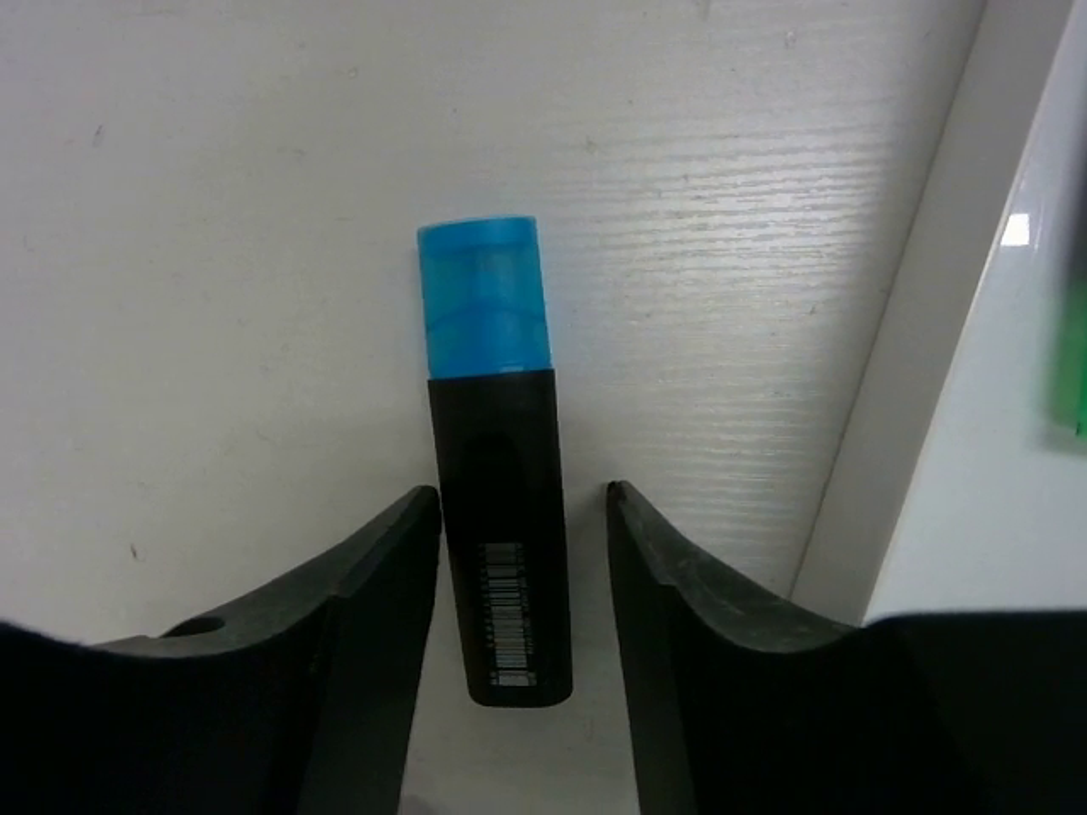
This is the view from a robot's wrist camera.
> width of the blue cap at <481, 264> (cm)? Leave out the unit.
2.3
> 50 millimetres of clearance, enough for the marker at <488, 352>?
Yes.
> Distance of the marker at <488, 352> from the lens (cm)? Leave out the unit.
13.0
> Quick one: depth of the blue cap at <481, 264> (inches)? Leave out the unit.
5.1
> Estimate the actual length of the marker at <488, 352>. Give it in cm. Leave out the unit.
10.1
